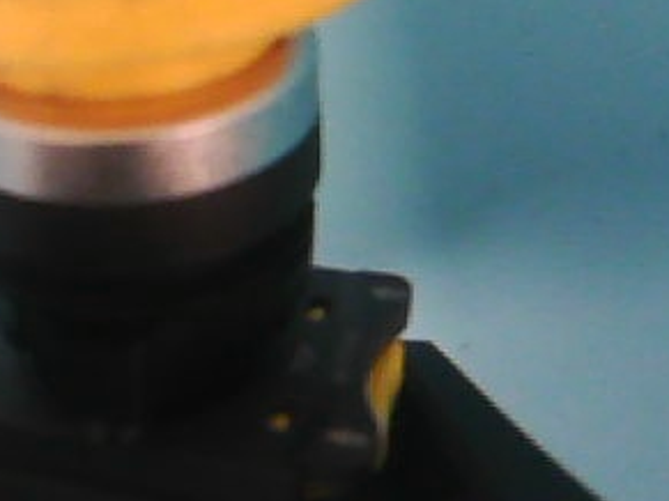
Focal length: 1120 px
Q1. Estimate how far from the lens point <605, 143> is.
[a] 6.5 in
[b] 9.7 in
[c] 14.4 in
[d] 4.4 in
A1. [a]

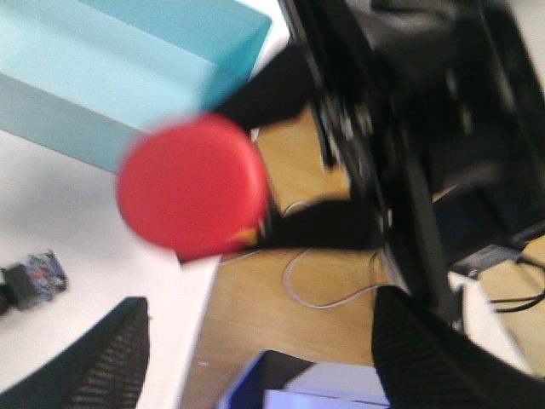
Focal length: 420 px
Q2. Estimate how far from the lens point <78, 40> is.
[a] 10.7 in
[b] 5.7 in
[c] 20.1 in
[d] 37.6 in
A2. [c]

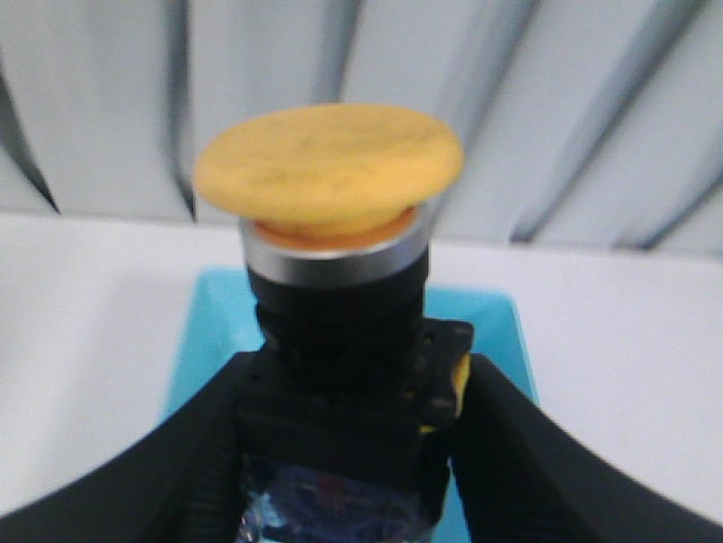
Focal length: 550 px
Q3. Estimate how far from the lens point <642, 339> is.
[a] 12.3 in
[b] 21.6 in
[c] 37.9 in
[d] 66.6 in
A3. [b]

